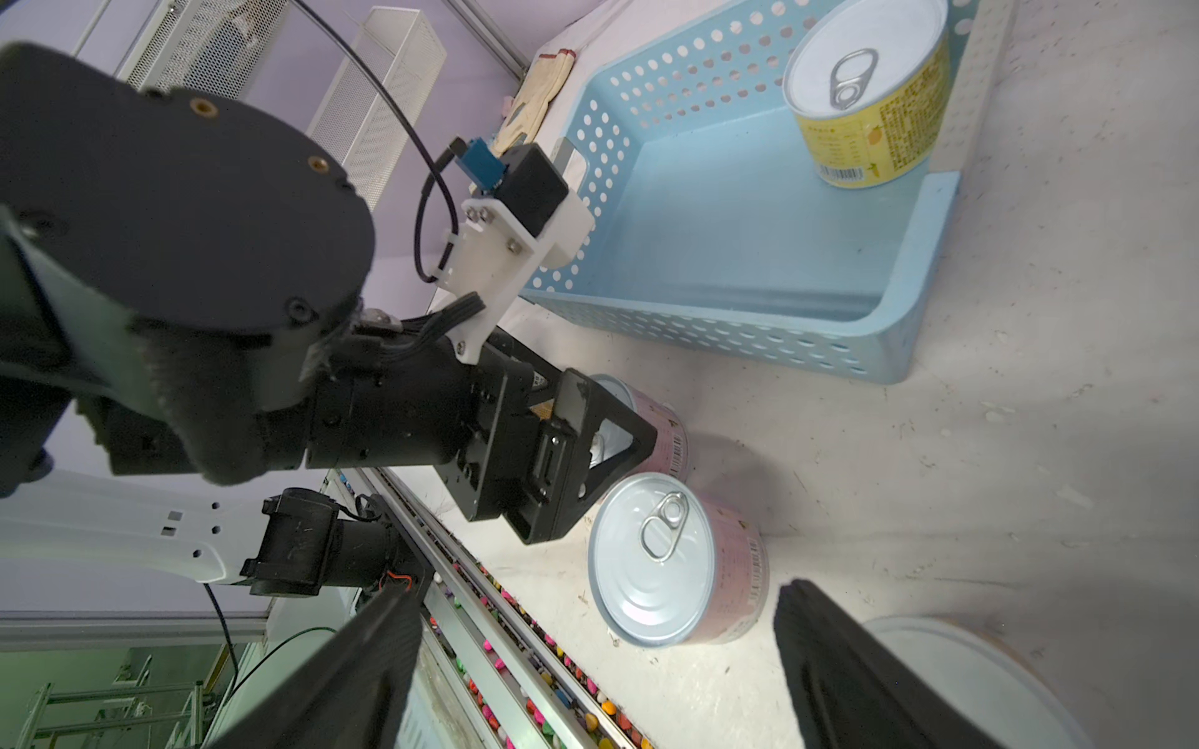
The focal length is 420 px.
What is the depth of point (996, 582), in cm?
17.0
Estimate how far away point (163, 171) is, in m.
0.080
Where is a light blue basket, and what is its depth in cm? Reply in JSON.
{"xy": [734, 258], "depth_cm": 30.8}
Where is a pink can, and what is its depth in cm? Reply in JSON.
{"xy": [676, 555], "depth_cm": 20.0}
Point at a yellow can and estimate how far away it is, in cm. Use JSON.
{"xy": [868, 68], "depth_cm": 21.6}
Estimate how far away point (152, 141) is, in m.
0.081
